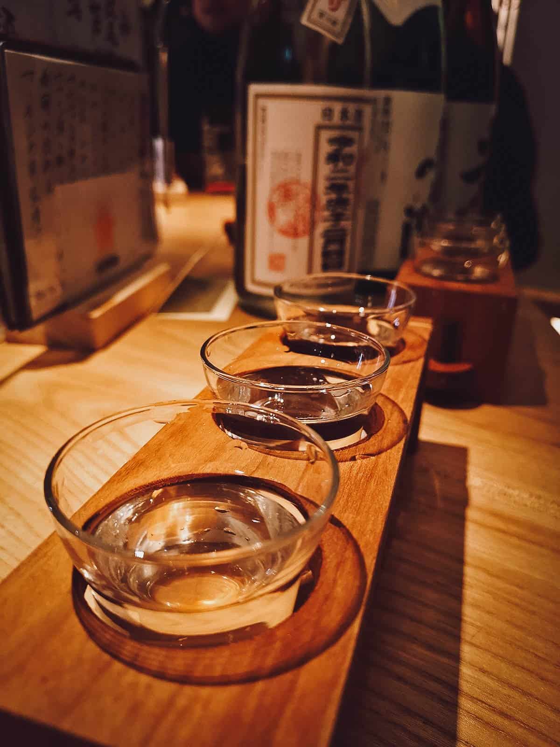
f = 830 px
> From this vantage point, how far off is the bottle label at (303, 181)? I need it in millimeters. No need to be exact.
Roughly 374 millimeters.
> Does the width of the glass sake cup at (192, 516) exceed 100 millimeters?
No.
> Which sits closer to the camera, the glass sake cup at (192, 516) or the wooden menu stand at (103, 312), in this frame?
The glass sake cup.
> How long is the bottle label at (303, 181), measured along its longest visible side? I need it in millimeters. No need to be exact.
Roughly 96 millimeters.
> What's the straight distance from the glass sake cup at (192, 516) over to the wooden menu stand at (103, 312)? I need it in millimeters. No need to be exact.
Roughly 185 millimeters.
